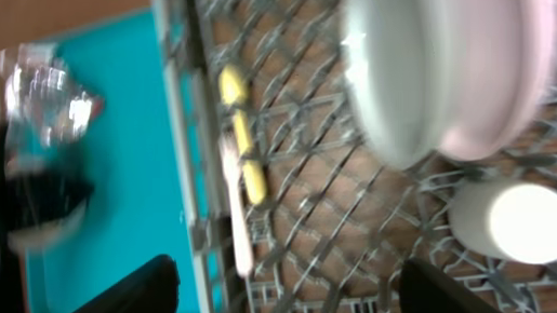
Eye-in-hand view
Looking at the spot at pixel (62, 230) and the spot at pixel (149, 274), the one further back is the spot at pixel (62, 230).
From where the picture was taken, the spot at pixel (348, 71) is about 0.36 meters away.
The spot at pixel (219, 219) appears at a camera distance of 0.38 meters.
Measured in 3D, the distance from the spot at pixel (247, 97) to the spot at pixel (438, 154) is 0.22 meters.
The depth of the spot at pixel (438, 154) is 0.36 meters.
